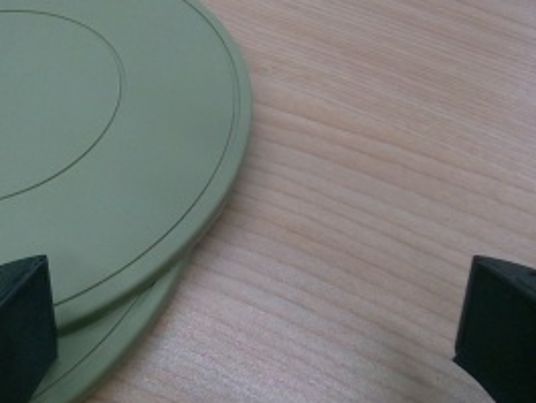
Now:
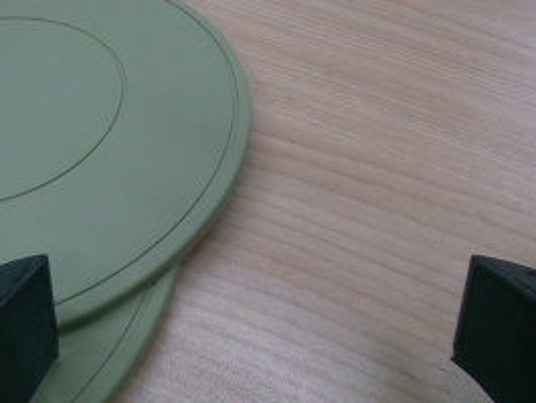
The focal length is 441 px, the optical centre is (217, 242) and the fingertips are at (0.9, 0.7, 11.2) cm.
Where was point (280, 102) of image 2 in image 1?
[297, 80]
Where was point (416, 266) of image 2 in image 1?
[427, 241]
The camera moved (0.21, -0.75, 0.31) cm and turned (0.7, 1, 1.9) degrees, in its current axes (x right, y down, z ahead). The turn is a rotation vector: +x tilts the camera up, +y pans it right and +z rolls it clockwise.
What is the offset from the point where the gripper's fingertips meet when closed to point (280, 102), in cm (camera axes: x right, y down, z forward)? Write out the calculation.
Match in image 1: (297, 80)
Lens distortion: small
Corrected for the turn = (297, 80) rotated by (-0.7, -1, -1.9) degrees = (283, 84)
Disparity in y = 84 - 102 = -18 px
Pixels from centre = 84 - 242 = -158 px
Depth = (focal length · move down - pixels from centre · move ahead) / disparity = (441 · (-0.75) - (-158) · 0.31) / (-18) = (-330.75 - (-48.98)) / (-18) = -281.77 / (-18) = 15.7 cm
Right of the camera = (x - centre x) · depth / focal length = (280 - 217) · 15.7 / 441 = 2.2 cm
Down from the camera = (y - centre y) · depth / focal length = (102 - 242) · 15.7 / 441 = -5.0 cm
From the fingertips = (right, down, depth) - fingertips = (2.2, -5.0, 15.7) - (0.9, 0.7, 11.2) = (1.3, -5.7, 4.5) cm
Between the fingers? no
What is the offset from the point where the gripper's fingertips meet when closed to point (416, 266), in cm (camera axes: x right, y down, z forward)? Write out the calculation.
Match in image 1: (427, 241)
Lens distortion: small
Corrected for the turn = (427, 241) rotated by (-0.7, -1, -1.9) degrees = (418, 240)
Disparity in y = 240 - 266 = -26 px
Pixels from centre = 240 - 242 = -2 px
Depth = (focal length · move down - pixels from centre · move ahead) / disparity = (441 · (-0.75) - (-2) · 0.31) / (-26) = (-330.75 - (-0.62)) / (-26) = -330.13 / (-26) = 12.7 cm
Right of the camera = (x - centre x) · depth / focal length = (416 - 217) · 12.7 / 441 = 5.7 cm
Down from the camera = (y - centre y) · depth / focal length = (266 - 242) · 12.7 / 441 = 0.7 cm
From the fingertips = (right, down, depth) - fingertips = (5.7, 0.7, 12.7) - (0.9, 0.7, 11.2) = (4.8, 0.0, 1.5) cm
Between the fingers? maybe
